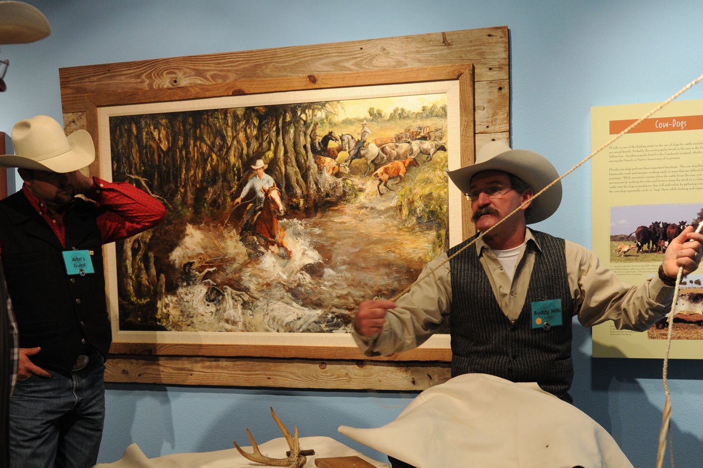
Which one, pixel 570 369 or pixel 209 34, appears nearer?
pixel 570 369

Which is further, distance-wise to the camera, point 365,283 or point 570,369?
point 365,283

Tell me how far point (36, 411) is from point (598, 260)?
7.23ft

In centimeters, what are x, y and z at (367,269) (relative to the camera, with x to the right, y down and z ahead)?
(7, 17, 340)

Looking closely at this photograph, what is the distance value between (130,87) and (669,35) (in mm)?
2492

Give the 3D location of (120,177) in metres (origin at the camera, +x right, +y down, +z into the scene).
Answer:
(-1.19, -0.29, 3.65)

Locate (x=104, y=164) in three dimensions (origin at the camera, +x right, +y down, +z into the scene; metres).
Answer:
(-1.27, -0.36, 3.67)

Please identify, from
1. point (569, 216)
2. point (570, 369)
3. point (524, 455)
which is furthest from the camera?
point (569, 216)

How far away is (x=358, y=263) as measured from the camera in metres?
3.40

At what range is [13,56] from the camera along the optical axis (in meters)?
3.85

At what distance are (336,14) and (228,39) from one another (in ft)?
1.83

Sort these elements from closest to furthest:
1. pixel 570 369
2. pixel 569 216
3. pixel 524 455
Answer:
pixel 524 455 < pixel 570 369 < pixel 569 216

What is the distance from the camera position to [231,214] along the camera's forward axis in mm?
3551

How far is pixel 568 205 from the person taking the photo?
10.6 ft

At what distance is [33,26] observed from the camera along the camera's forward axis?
1.73m

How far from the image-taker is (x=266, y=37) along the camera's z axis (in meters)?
3.57

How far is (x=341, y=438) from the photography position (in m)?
3.43

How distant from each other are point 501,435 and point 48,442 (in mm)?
1684

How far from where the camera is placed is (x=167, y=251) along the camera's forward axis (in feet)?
11.8

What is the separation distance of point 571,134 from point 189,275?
1.91 meters

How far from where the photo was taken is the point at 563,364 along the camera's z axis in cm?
271

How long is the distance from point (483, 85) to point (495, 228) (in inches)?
31.5
